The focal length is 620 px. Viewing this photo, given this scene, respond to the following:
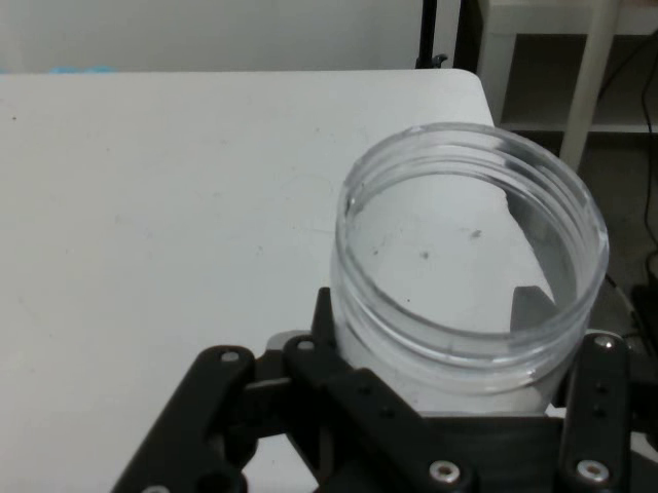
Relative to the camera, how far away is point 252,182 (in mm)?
551

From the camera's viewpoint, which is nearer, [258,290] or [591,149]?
[258,290]

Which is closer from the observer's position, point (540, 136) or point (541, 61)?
point (541, 61)

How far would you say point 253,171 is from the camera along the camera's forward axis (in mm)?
563

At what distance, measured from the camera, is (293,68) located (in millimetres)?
1075

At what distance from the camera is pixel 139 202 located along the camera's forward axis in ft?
1.765

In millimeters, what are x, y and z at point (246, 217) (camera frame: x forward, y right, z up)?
(520, -70, 24)

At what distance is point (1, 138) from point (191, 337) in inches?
13.16

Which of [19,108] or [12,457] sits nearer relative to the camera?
[12,457]

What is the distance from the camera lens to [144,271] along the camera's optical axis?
0.481 metres

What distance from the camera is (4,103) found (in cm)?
65.9

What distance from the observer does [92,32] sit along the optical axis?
3.321 feet

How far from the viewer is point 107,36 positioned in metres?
1.018

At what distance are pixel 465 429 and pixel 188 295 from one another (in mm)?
368

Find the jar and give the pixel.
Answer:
[469, 248]

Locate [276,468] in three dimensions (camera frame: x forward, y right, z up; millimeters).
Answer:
(365, -31, -131)

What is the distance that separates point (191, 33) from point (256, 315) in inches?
28.23

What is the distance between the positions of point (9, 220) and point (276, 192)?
225mm
